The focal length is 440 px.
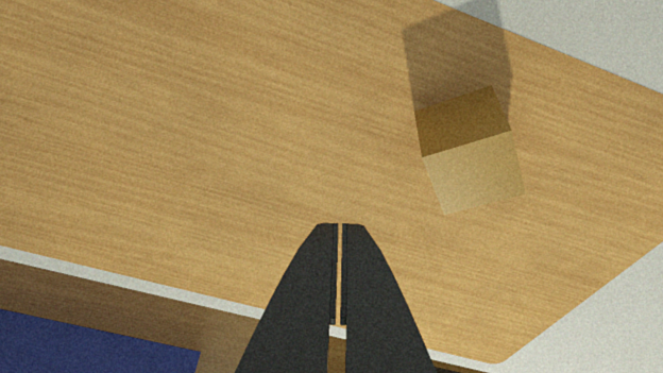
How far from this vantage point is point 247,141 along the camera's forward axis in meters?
0.214

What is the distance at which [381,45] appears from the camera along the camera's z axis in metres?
0.179

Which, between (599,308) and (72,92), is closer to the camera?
(72,92)

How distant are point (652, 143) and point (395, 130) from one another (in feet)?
0.385

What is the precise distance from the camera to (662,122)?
0.196 m

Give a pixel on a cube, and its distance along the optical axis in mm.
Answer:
(469, 151), 170 mm

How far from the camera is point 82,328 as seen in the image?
1.661 metres

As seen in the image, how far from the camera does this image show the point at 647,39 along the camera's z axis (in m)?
0.172

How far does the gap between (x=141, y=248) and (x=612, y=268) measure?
0.281 meters

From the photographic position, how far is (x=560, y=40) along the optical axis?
0.174 meters

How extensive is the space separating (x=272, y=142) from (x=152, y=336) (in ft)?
5.658

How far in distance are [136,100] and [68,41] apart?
0.111 ft

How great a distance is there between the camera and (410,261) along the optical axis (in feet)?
0.875

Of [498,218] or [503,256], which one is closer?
[498,218]

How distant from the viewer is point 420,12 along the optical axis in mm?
169

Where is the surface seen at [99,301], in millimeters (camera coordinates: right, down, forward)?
(-811, 401, 1554)

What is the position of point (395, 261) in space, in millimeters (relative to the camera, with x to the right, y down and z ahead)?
(39, 45, 267)

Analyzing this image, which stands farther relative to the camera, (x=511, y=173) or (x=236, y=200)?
(x=236, y=200)
